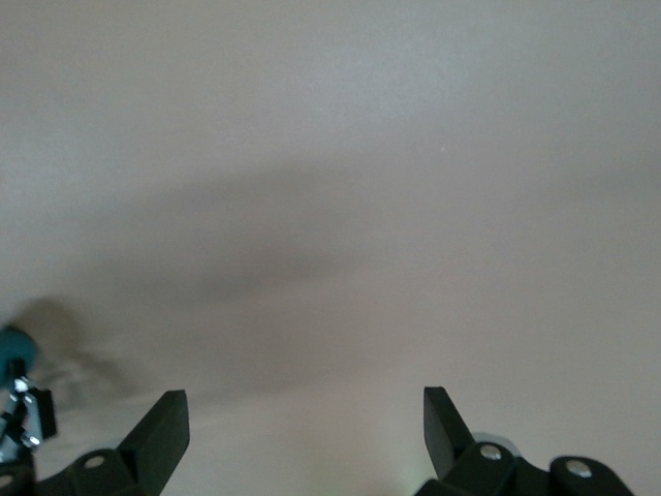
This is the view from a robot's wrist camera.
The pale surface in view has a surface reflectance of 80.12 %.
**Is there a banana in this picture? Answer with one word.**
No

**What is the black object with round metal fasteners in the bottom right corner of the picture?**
It is one of the gripper's fingers.

**Measure how far the point at column 13, row 347 and pixel column 152, row 52 are from each other.**
401 millimetres

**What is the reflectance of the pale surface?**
80.12 %

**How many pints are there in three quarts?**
There are six pints in three quarts.

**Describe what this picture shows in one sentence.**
Two black gripper fingers reach in from the bottom edge in front of a plain, pale grey-beige surface with soft shadows, and a teal and black object sits at the lower left.

